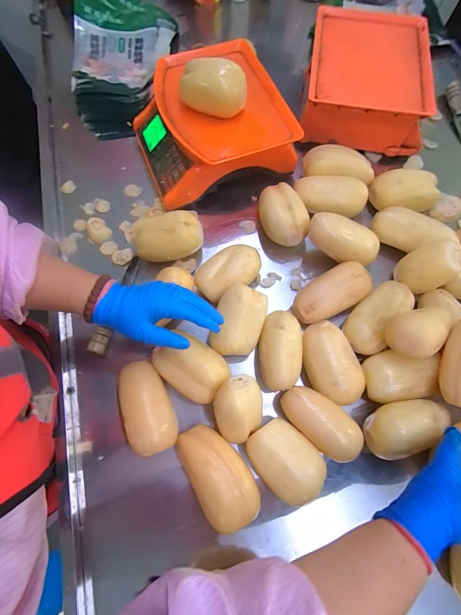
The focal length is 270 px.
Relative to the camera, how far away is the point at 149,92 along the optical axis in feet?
2.063

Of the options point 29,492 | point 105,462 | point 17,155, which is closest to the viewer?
point 29,492

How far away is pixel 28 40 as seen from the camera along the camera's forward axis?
876mm

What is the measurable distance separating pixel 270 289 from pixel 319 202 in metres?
0.199

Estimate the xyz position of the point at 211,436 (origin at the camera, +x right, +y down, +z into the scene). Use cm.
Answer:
(-2.6, 18.6, 39.3)

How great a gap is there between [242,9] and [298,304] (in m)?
0.979

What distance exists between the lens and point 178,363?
41.5cm

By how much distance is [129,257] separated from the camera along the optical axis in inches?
21.00

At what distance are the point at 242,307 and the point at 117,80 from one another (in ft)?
2.159

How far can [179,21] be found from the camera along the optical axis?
85.1cm

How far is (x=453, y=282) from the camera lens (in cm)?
48.5

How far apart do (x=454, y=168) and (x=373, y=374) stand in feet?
1.907

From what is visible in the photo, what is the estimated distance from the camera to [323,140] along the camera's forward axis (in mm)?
617

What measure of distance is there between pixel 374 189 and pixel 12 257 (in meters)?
0.607

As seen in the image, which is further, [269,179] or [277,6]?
[277,6]

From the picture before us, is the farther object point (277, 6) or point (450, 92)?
point (277, 6)

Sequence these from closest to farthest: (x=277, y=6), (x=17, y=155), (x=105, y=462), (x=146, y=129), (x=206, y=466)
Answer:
1. (x=206, y=466)
2. (x=105, y=462)
3. (x=146, y=129)
4. (x=17, y=155)
5. (x=277, y=6)

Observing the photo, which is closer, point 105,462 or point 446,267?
point 446,267

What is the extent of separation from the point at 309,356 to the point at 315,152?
1.379 ft

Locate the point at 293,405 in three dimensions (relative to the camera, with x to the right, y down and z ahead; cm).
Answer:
(9.5, 14.7, 40.8)

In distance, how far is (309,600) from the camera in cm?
21.1

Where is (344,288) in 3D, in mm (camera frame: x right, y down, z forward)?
(190, -31, 456)

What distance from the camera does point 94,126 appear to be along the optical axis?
65.4 centimetres
